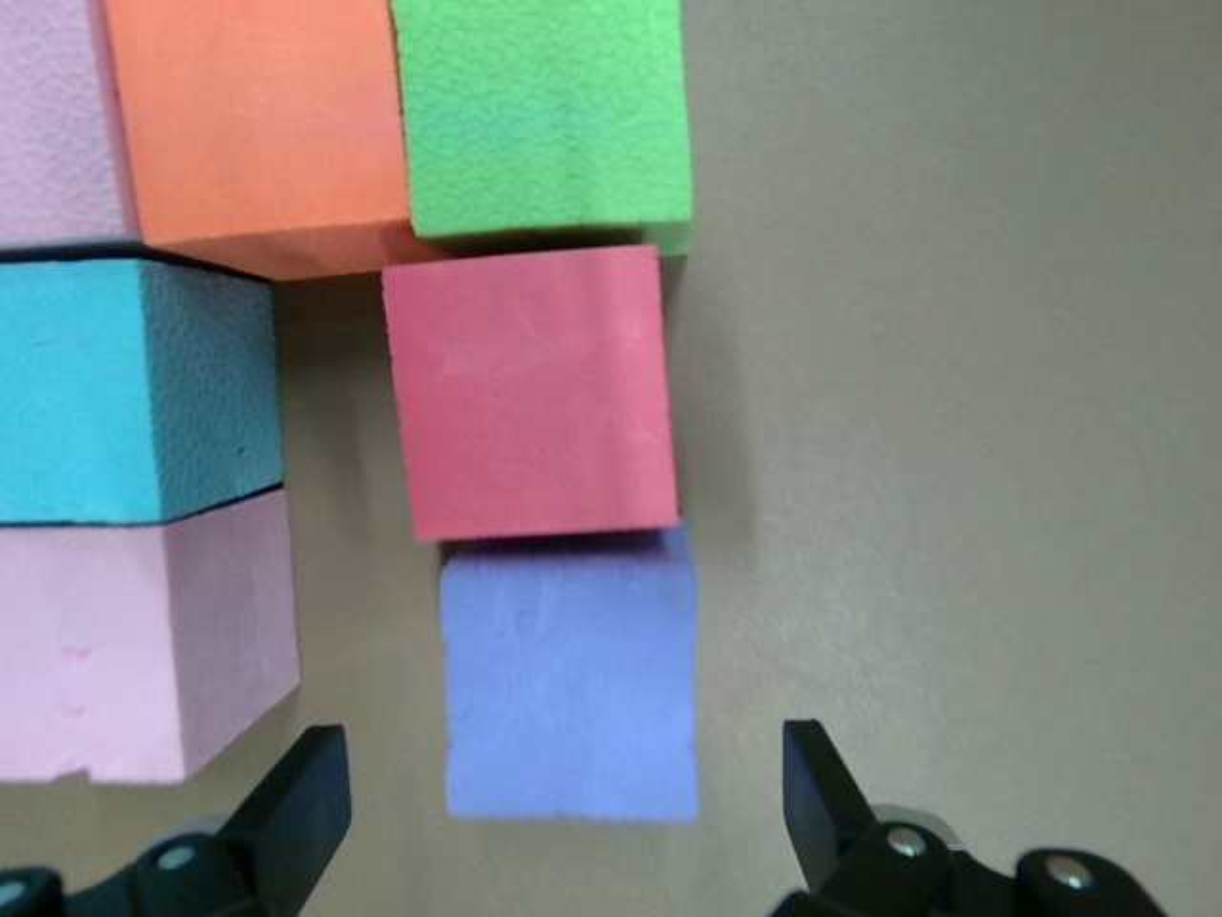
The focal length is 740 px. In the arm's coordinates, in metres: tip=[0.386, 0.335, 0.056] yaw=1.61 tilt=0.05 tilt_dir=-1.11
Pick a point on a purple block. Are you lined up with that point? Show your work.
Purple block: pixel (569, 631)
Spot straight below the gripper: (569, 718)
Offset right in the image ≈ 0.001 m
Offset up in the image ≈ 0.021 m
Image right, in the arm's axes = (cos(yaw), sin(yaw)) = (cos(1.61), sin(1.61)) = (-0.039, 0.999)
Image up, in the arm's axes = (-sin(yaw), cos(yaw)) = (-0.999, -0.039)
Move = offset right × image right + offset up × image up = 0.001 × (-0.039, 0.999) + 0.021 × (-0.999, -0.039) = (-0.021, 0.000) m
New position = tip + move = (0.386, 0.335) + (-0.021, 0.000) = (0.365, 0.335) m
Length of the move = √((-0.021)² + 0.000²) = 0.021 m
Lined up (within 0.02 m)? 0.021 ≥ 0.02, so no
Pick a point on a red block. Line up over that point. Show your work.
Red block: pixel (527, 354)
Spot straight below the gripper: (569, 718)
Offset right in the image ≈ -0.006 m
Offset up in the image ≈ 0.083 m
Image right, in the arm's axes = (cos(yaw), sin(yaw)) = (cos(1.61), sin(1.61)) = (-0.039, 0.999)
Image up, in the arm's axes = (-sin(yaw), cos(yaw)) = (-0.999, -0.039)
Move = offset right × image right + offset up × image up = -0.006 × (-0.039, 0.999) + 0.083 × (-0.999, -0.039) = (-0.083, -0.009) m
New position = tip + move = (0.386, 0.335) + (-0.083, -0.009) = (0.303, 0.326) m
Length of the move = √((-0.083)² + (-0.009)²) = 0.083 m
Lined up before moving (within 0.02 m)? 0.083 ≥ 0.02, so no
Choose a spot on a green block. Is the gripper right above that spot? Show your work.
Green block: pixel (545, 106)
Spot straight below the gripper: (569, 718)
Offset right in the image ≈ -0.001 m
Offset up in the image ≈ 0.132 m
Image right, in the arm's axes = (cos(yaw), sin(yaw)) = (cos(1.61), sin(1.61)) = (-0.039, 0.999)
Image up, in the arm's axes = (-sin(yaw), cos(yaw)) = (-0.999, -0.039)
Move = offset right × image right + offset up × image up = -0.001 × (-0.039, 0.999) + 0.132 × (-0.999, -0.039) = (-0.132, -0.006) m
New position = tip + move = (0.386, 0.335) + (-0.132, -0.006) = (0.254, 0.329) m
Length of the move = √((-0.132)² + (-0.006)²) = 0.132 m
Lined up (within 0.02 m)? 0.132 ≥ 0.02, so no
